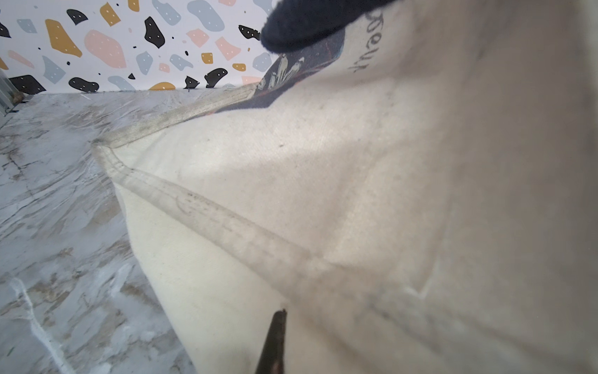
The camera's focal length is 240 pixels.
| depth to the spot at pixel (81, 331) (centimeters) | 18.5 |
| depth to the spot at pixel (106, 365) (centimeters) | 17.3 |
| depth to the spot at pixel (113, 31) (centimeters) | 39.1 |
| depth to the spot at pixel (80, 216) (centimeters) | 25.3 |
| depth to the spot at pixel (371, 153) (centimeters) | 8.6 |
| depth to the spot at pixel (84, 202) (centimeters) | 26.5 |
